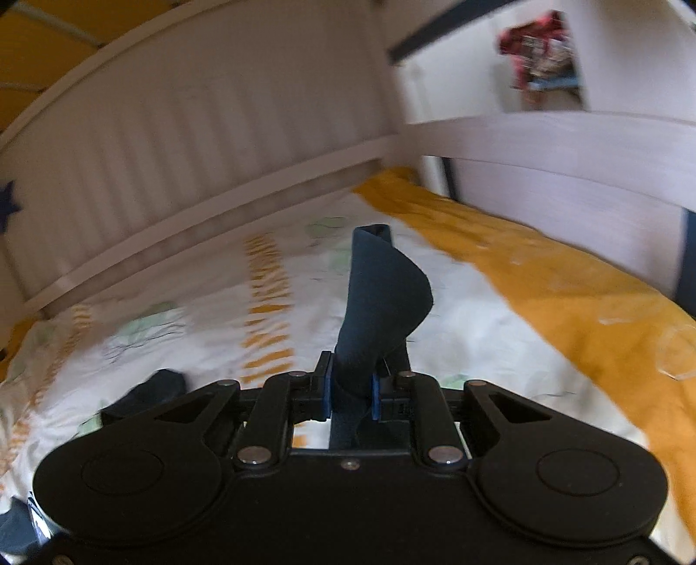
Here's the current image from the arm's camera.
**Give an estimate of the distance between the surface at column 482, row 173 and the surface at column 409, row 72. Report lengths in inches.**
About 20.0 in

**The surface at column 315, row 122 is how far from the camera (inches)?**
About 41.2 in

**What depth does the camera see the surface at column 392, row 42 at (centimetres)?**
About 80.4 cm

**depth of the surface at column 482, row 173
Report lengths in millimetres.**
About 691 mm

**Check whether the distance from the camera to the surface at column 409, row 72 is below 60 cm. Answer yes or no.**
No

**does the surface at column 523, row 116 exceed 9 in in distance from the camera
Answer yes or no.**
Yes

